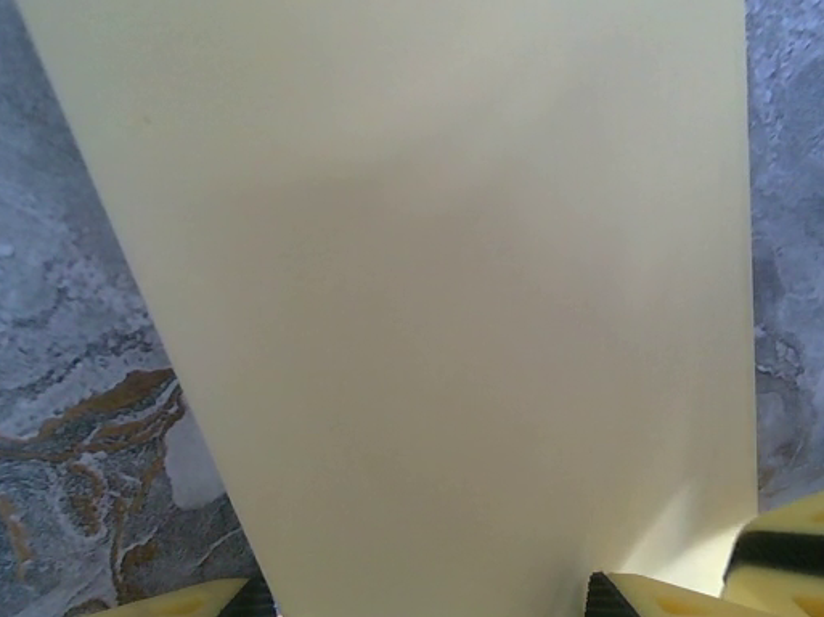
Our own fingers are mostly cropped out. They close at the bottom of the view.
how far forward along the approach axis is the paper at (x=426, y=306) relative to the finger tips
0.8 cm
